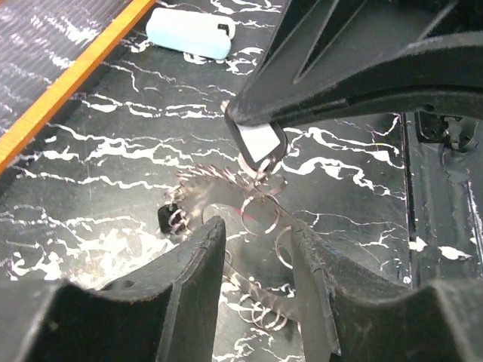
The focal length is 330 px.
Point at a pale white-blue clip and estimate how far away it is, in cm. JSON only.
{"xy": [195, 33], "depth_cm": 39.5}
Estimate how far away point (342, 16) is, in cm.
12.4
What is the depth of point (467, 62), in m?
0.092
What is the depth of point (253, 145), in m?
0.146
